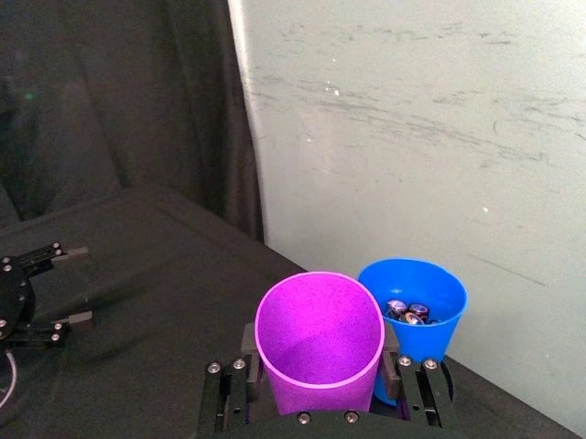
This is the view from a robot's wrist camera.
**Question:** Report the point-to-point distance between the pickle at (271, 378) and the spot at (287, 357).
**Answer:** This photo doesn't show any pickle.

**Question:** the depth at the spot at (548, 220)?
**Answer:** 48.6 cm.

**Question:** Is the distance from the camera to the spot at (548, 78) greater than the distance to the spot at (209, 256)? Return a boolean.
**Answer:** False

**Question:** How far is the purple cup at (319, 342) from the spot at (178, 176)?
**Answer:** 75.4 cm.

